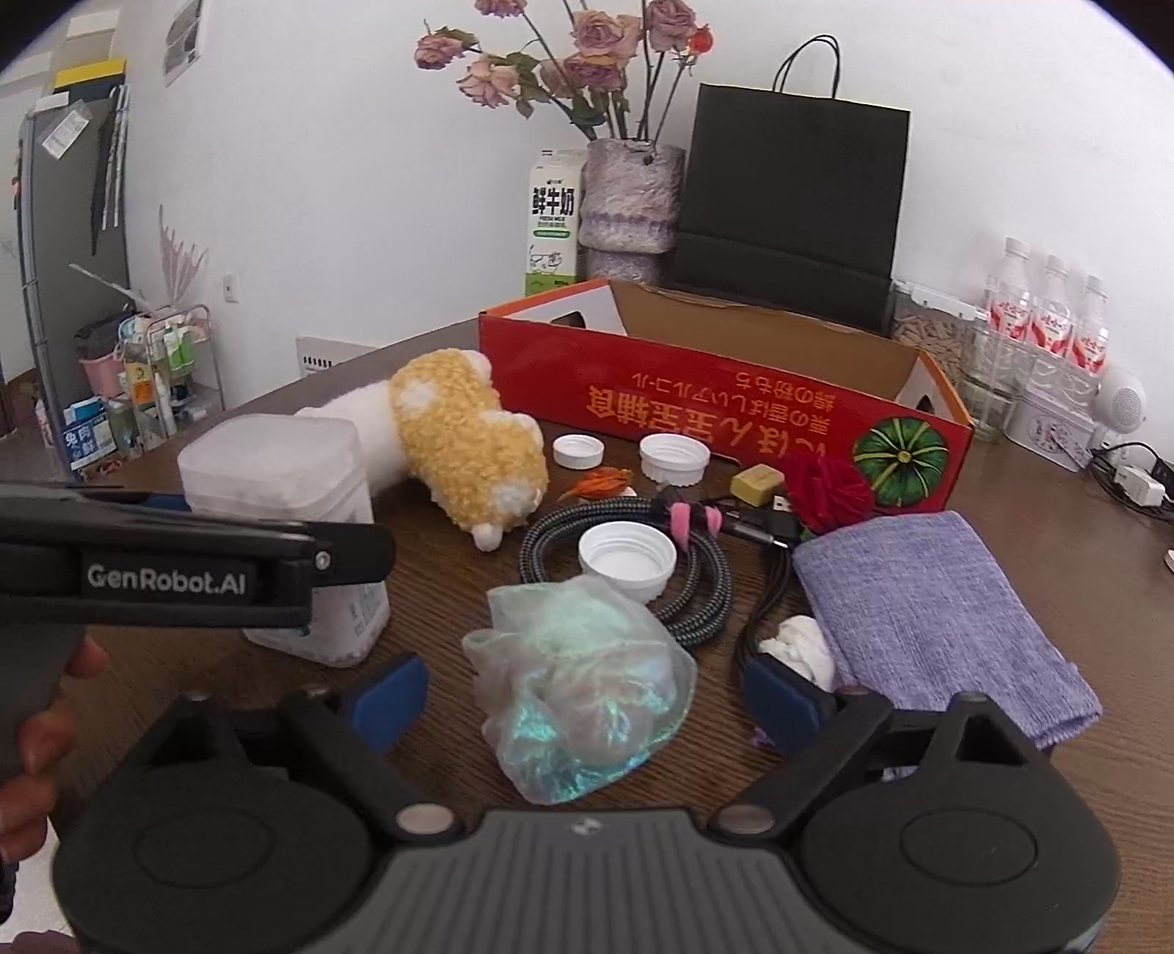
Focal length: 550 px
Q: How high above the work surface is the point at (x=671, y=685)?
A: 0.041m
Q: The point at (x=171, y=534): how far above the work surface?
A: 0.097m
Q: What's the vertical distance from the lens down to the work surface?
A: 0.152m
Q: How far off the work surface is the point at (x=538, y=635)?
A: 0.050m
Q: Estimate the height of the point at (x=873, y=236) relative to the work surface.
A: 0.167m
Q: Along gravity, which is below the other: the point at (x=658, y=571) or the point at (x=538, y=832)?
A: the point at (x=658, y=571)
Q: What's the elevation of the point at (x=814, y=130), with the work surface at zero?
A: 0.279m
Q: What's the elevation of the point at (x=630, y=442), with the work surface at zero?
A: 0.000m
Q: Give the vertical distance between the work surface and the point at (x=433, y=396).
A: 0.060m
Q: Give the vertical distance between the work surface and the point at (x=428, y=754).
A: 0.000m
